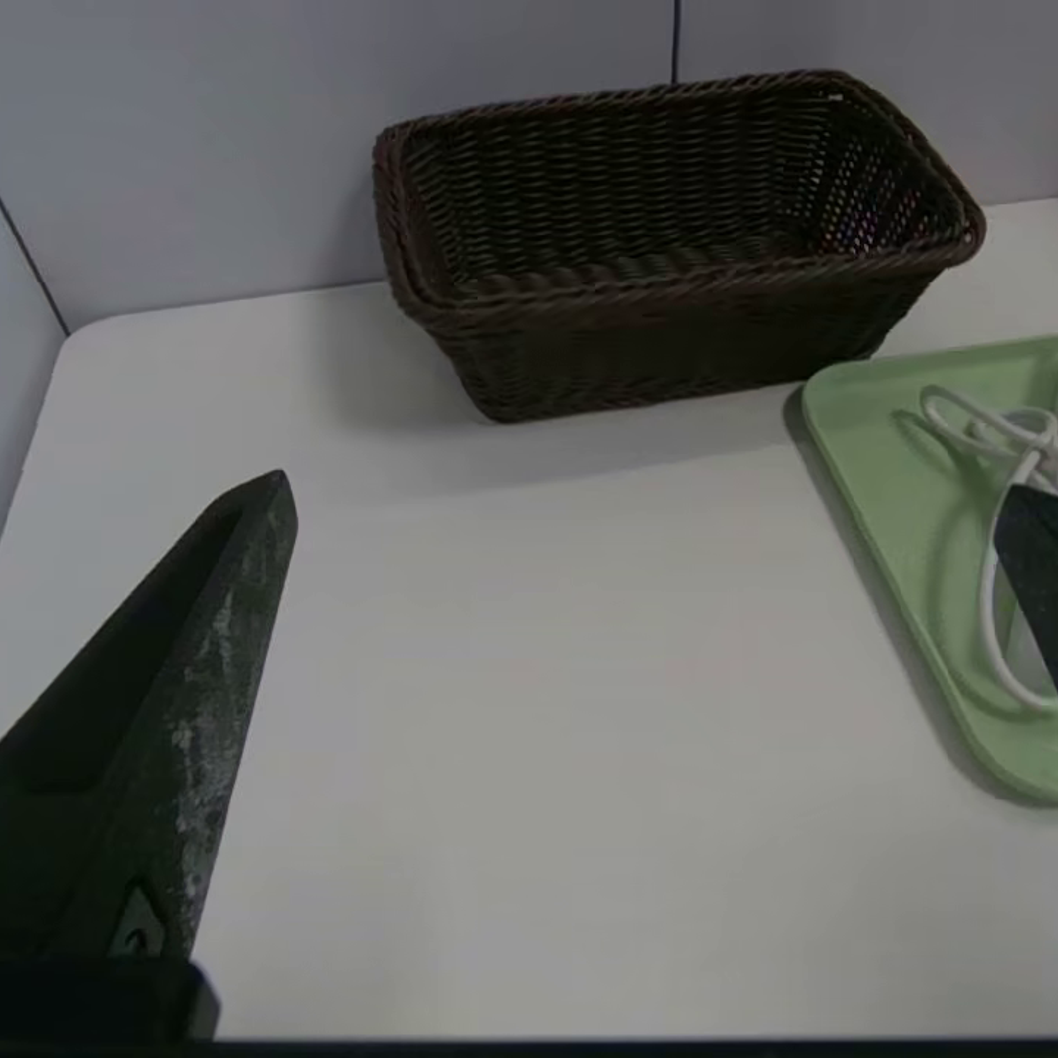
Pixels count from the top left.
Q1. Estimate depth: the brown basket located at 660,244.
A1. Estimated at 615 mm.

